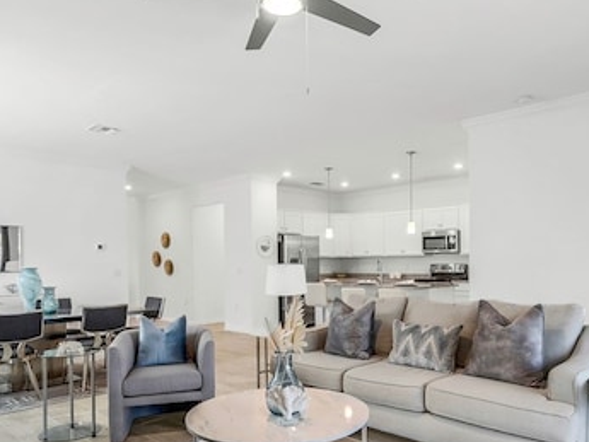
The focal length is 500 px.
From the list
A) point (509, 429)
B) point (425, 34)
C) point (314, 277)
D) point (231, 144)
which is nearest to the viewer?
point (509, 429)

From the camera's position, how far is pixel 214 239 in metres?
10.2

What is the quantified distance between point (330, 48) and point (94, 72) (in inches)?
73.3

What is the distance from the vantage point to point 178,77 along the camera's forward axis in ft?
13.9

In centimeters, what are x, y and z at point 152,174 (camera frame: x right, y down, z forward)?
(-231, -72, 847)

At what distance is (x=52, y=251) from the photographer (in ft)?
22.6

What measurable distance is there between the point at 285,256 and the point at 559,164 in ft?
16.5

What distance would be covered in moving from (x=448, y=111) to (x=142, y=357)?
3.69m

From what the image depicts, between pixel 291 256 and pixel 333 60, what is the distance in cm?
534

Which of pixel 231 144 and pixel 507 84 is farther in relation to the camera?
pixel 231 144

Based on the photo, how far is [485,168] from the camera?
5235 millimetres

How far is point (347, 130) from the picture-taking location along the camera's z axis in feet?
18.9

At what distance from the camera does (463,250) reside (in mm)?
8442

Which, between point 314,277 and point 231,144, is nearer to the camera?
point 231,144

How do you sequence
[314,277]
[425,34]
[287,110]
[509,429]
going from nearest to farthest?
[509,429] → [425,34] → [287,110] → [314,277]

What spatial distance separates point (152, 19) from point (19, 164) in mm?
4402

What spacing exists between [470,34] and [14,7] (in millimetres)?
2806

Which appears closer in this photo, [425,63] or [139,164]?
[425,63]

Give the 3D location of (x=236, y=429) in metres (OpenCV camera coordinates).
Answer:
(-0.26, 0.96, 2.20)

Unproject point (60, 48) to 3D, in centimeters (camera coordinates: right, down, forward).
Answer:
(-160, -117, 369)

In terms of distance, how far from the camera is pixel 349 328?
3723 millimetres

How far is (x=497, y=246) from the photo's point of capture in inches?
199

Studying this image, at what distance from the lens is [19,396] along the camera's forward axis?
4.63 m
